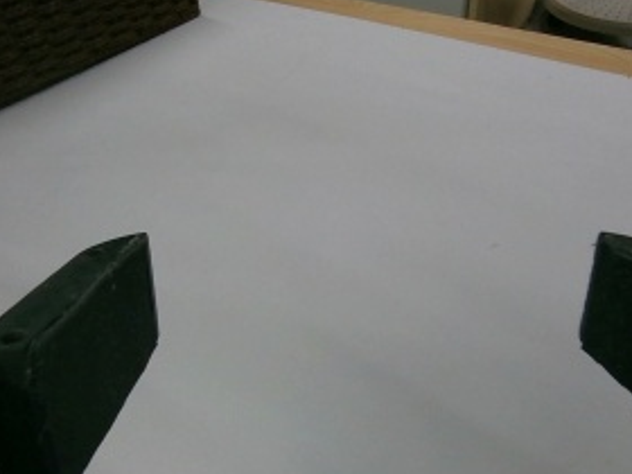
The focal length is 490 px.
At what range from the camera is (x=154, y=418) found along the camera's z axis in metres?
0.21

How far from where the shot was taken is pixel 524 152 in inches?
12.19

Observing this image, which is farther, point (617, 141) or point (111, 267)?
point (617, 141)

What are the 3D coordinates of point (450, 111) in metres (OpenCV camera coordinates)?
(0.097, -0.091, 0.350)

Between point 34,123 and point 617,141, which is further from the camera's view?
point 34,123

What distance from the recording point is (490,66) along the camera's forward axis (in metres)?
0.39

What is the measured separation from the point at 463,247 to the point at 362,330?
0.243 ft

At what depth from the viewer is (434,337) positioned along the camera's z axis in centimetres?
22.1

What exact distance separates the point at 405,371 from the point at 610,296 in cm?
13.3

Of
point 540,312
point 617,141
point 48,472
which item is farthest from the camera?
point 617,141

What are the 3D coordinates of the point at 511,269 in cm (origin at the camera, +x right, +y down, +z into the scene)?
(9.8, 1.6, 24.4)

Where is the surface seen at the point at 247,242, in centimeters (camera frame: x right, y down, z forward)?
(-3.8, 0.3, 27.6)

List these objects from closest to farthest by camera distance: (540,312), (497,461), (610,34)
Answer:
(497,461) → (540,312) → (610,34)

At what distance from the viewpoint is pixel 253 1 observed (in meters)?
0.55

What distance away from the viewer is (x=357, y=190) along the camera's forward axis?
0.979ft

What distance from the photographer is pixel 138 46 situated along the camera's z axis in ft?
1.60

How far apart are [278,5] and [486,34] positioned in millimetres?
224

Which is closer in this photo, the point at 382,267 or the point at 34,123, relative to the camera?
the point at 382,267

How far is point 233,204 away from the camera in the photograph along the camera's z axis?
30.0cm

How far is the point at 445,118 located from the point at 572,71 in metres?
0.12

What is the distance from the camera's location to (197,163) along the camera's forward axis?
1.098 feet

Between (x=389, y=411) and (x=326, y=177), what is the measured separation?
0.16 m

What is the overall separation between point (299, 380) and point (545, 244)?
14.5 cm
